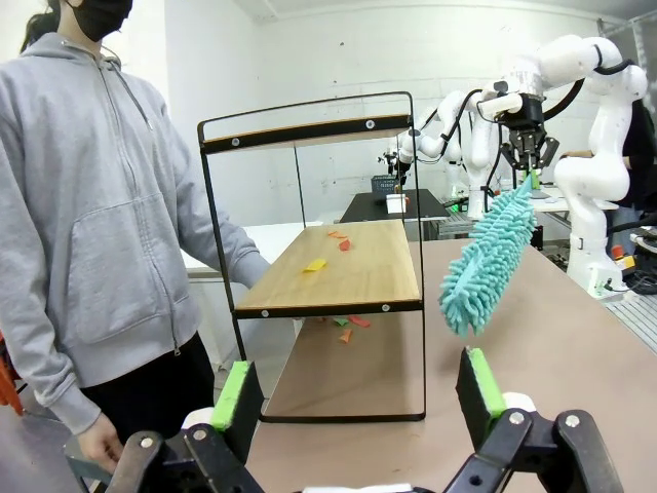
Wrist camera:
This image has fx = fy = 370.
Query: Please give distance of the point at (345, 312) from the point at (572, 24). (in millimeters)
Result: 4486 mm
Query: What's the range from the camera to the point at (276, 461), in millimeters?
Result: 365 mm
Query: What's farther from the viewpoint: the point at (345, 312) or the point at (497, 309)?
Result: The point at (497, 309)
